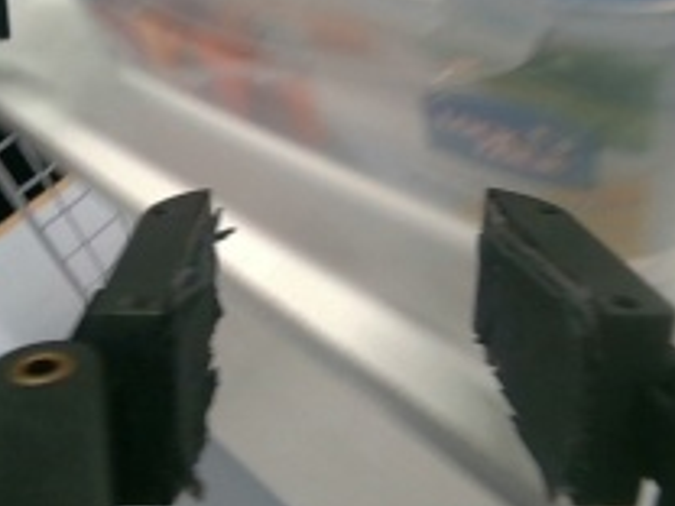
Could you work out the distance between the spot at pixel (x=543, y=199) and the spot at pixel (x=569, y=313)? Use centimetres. 3.8 cm
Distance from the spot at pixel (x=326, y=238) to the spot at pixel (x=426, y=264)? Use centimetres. 2.3 cm
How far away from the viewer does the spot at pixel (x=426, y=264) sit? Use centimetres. 14.2 cm
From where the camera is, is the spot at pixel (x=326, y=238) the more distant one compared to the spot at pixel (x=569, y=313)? Yes
